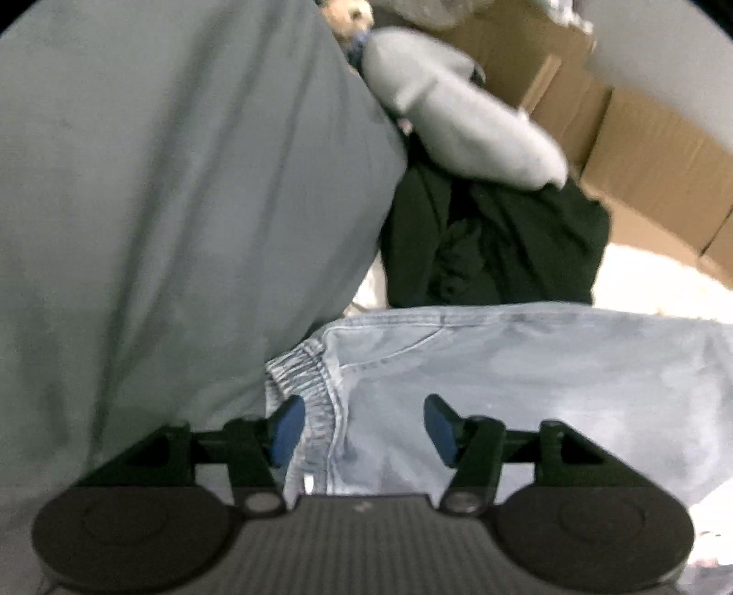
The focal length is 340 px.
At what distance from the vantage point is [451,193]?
12.95 inches

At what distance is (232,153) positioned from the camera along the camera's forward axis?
0.581ft

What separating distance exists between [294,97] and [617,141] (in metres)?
0.515

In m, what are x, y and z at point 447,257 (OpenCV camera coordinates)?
(0.089, -0.044, 0.320)

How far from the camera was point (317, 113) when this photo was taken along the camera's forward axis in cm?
22.2

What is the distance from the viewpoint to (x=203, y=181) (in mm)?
167

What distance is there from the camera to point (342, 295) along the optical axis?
31.5cm

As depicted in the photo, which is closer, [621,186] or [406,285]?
[406,285]

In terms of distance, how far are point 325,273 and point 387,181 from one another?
108 mm

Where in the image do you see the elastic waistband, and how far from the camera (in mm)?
(303,371), 288 mm

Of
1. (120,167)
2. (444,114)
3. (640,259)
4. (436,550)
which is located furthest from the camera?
(640,259)

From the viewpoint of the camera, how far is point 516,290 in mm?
312

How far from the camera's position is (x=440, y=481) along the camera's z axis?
26.0 cm

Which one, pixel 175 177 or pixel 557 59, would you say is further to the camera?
pixel 557 59

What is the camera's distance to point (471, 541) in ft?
0.144

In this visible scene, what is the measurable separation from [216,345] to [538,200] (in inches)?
12.97

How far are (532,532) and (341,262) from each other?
0.267 meters

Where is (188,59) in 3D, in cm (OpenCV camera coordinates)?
(-8.9, -12.9, 12.7)
